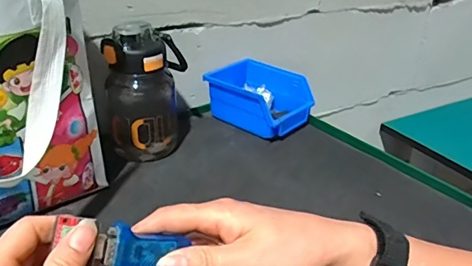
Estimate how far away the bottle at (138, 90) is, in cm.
58.0
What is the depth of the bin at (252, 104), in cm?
67.6
